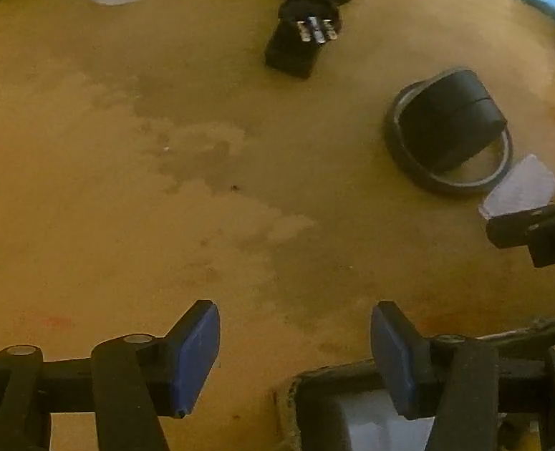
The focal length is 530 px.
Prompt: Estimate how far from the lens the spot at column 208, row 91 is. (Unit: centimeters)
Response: Maybe 32.4 cm.

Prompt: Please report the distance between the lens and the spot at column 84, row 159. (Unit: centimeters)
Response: The spot at column 84, row 159 sits about 29.3 cm away.

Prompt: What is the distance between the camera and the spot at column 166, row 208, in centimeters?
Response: Approximately 29.0 cm.

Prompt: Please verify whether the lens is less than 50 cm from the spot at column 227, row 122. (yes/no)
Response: yes

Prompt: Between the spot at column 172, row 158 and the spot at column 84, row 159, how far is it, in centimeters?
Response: That's roughly 5.2 cm.

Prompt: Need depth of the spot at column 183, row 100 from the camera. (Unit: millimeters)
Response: Looks like 319 mm.

